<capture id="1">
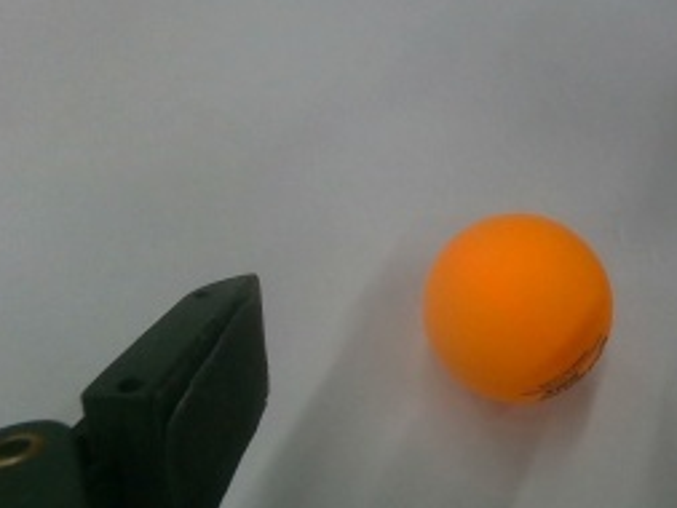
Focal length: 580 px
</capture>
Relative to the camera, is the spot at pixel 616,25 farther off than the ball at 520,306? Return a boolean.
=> true
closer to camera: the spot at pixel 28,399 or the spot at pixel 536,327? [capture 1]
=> spot at pixel 536,327
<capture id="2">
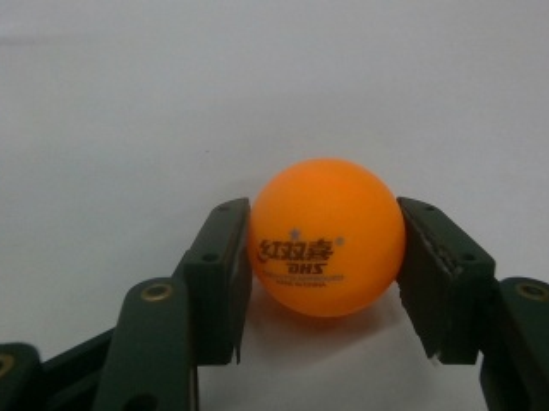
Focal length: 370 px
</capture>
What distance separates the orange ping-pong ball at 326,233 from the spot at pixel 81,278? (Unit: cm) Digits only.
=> 7.9
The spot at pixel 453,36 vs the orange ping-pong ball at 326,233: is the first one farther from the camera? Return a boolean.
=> true
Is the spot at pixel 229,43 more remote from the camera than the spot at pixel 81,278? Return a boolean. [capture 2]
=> true
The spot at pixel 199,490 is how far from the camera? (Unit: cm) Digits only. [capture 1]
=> 7.4
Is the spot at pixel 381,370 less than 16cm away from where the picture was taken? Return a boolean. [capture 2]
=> true
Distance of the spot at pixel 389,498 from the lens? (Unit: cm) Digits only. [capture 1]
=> 12.0
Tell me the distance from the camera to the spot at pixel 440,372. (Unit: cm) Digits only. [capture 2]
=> 10.2
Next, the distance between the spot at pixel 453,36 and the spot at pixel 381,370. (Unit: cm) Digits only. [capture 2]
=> 17.3
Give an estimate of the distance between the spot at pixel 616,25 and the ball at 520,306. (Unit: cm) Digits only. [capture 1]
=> 18.2
